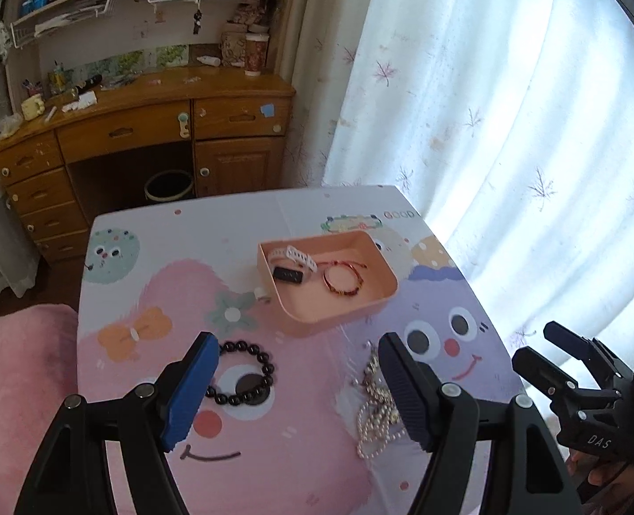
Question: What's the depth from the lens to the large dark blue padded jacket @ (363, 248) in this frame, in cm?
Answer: not found

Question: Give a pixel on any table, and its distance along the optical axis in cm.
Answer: (174, 230), 41.4 centimeters

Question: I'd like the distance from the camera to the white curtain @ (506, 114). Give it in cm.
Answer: 35.5 centimeters

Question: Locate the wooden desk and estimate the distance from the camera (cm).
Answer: (152, 114), 66.2 centimeters

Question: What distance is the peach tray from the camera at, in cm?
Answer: 39.3 centimeters

